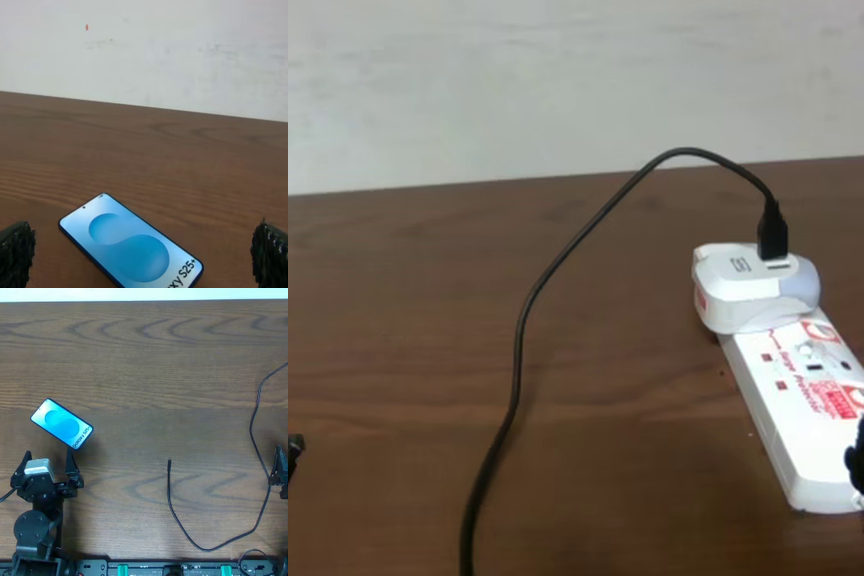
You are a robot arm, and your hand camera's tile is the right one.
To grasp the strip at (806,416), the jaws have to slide right.
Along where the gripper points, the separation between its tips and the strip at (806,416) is 15.6 cm.
